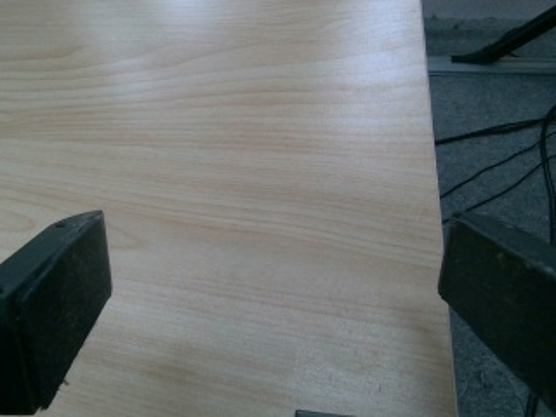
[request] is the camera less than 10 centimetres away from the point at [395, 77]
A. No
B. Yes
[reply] A.
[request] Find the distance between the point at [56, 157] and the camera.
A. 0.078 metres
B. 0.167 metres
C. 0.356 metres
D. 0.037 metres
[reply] B.
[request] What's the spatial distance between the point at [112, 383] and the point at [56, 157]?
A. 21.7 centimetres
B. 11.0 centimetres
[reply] B.
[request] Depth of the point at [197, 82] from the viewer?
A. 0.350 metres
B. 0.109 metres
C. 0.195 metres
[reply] C.
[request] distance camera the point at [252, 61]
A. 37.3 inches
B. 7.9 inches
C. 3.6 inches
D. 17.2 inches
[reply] B.
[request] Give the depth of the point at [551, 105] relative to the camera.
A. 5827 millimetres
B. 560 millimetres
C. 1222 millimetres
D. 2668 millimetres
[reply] C.
